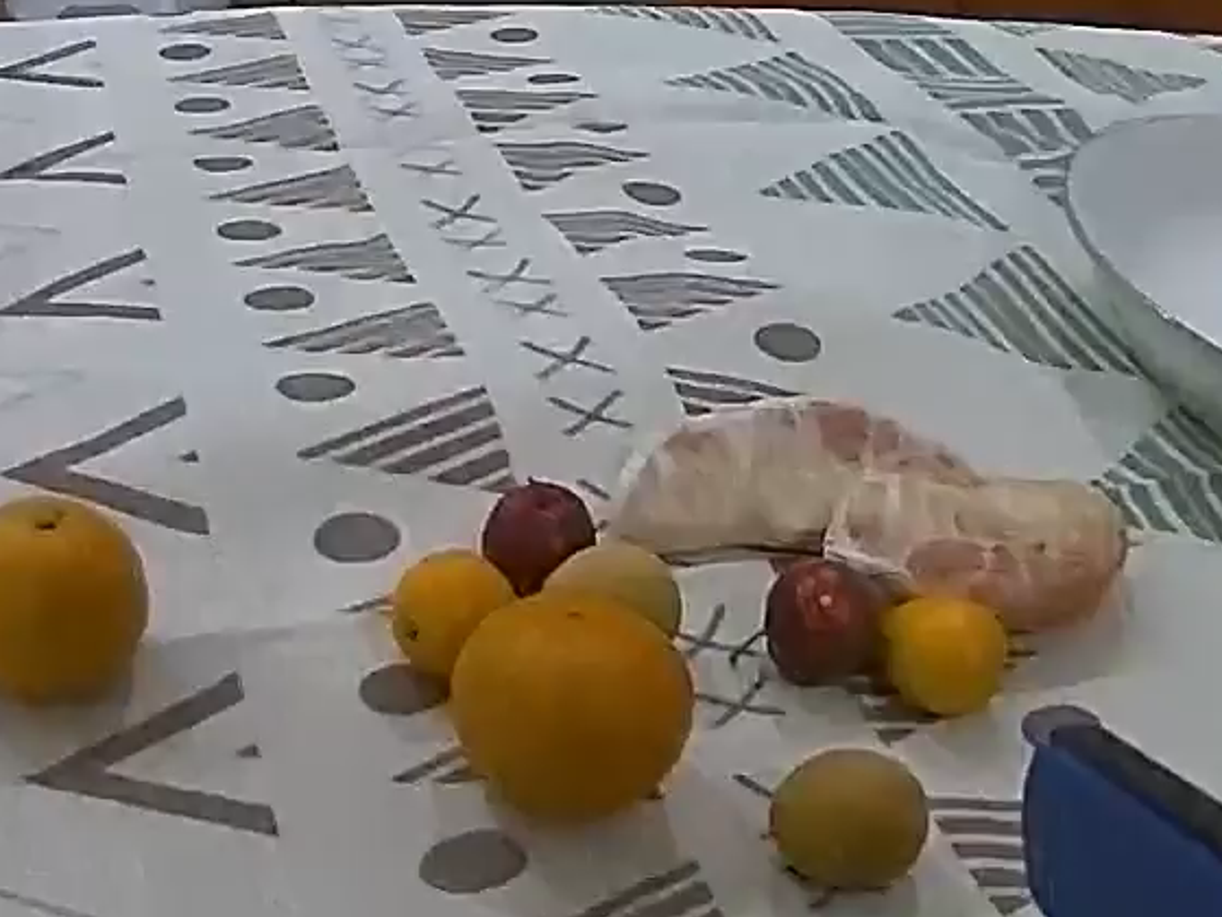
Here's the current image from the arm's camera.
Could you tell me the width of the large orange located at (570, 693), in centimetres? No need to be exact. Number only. 4
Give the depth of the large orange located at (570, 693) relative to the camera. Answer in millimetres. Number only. 273
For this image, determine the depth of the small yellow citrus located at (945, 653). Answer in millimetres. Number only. 308
